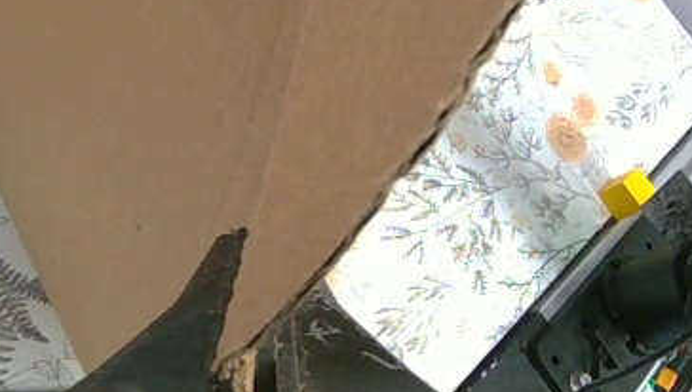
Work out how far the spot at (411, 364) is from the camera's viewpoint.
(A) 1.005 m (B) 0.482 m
(B) 0.482 m
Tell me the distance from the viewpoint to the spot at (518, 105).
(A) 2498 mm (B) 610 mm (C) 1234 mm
(B) 610 mm
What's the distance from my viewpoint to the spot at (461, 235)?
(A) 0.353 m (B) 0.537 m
(B) 0.537 m
